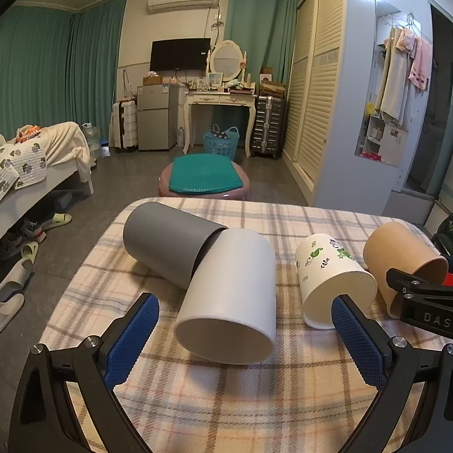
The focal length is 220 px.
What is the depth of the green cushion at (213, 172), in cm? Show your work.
Actual size ≈ 18.5 cm
Endpoints: (171, 174), (237, 172)
Size in pixels = √((237 - 171)² + (174 - 172)²) = 66 px
Distance = focal length × actual size / size in pixels = 220 × 18.5 / 66 = 61.7 cm
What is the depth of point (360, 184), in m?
1.320
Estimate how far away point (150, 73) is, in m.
1.834
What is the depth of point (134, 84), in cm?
209.5
